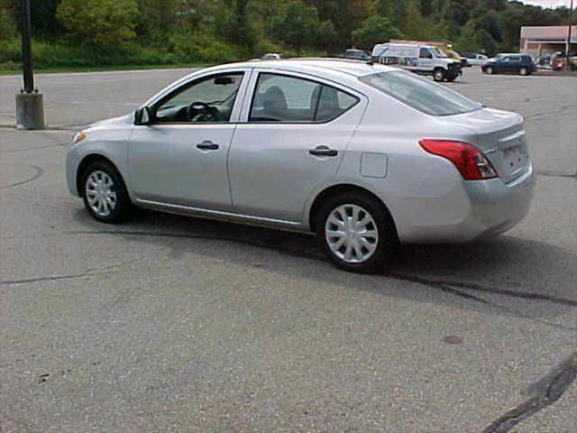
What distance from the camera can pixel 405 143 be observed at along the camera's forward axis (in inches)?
209

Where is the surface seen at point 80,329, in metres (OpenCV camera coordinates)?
(-1.33, 0.72, 4.58)

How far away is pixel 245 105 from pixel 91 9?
2515 inches

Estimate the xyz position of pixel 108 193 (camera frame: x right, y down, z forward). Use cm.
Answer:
(-178, -23, 708)

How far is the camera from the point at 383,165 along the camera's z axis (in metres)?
5.35

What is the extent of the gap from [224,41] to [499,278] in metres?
75.6

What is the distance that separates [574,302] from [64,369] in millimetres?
3439

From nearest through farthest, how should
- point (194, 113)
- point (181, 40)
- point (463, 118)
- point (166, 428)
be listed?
point (166, 428)
point (463, 118)
point (194, 113)
point (181, 40)

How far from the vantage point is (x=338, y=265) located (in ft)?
18.8

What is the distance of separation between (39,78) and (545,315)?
39682 millimetres

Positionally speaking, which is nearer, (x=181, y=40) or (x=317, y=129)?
(x=317, y=129)

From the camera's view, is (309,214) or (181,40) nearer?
(309,214)

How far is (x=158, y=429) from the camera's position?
11.1ft

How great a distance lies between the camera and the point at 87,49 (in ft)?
211

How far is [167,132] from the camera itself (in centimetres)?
655

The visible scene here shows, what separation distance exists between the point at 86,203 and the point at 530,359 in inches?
189

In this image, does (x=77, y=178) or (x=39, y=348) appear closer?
(x=39, y=348)

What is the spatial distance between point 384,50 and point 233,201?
37.4m

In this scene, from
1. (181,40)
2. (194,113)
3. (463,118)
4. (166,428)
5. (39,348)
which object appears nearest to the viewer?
(166,428)

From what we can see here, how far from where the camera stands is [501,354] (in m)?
4.21

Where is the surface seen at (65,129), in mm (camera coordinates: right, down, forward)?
(-4869, -1898, 15625)

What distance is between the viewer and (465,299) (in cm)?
513

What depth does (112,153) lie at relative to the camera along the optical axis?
689 cm
